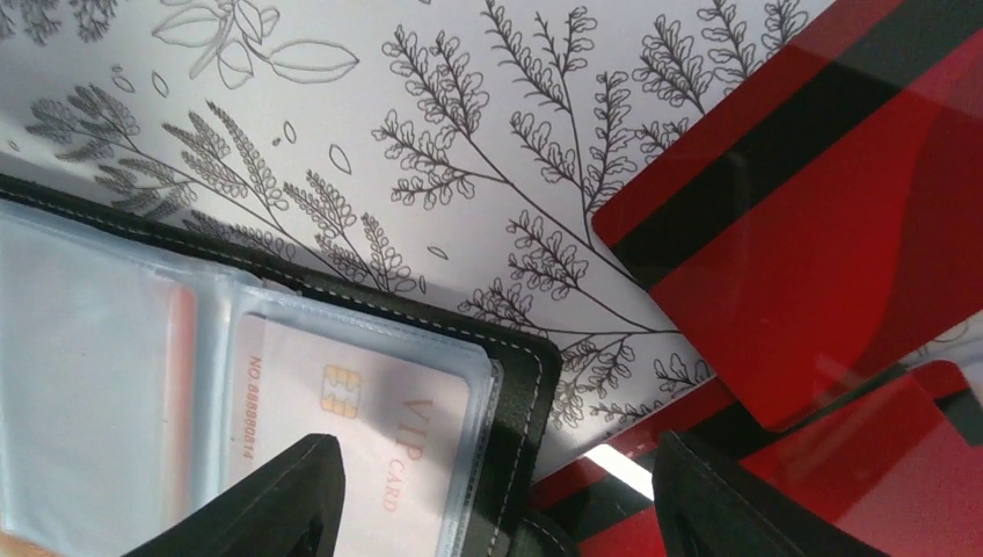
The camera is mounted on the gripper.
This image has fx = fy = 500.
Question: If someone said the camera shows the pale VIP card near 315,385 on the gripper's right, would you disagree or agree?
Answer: disagree

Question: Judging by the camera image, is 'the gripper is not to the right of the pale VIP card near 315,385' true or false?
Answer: false

